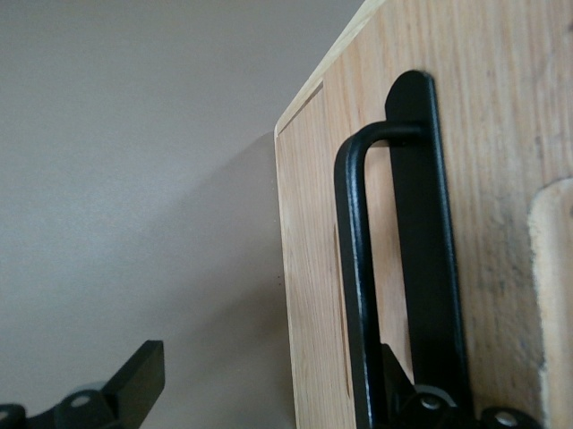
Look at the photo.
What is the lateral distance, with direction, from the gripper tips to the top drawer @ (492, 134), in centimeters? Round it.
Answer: From here, 7 cm to the right.
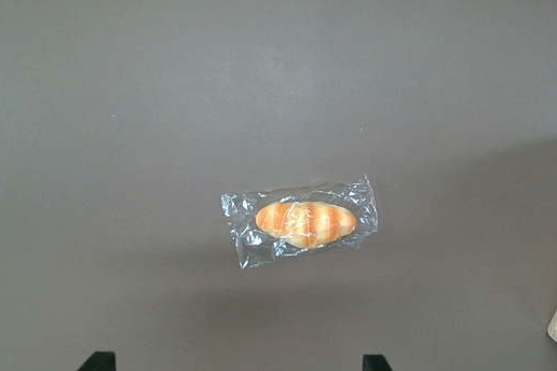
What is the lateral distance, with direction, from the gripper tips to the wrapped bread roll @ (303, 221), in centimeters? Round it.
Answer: From here, 6 cm to the right.
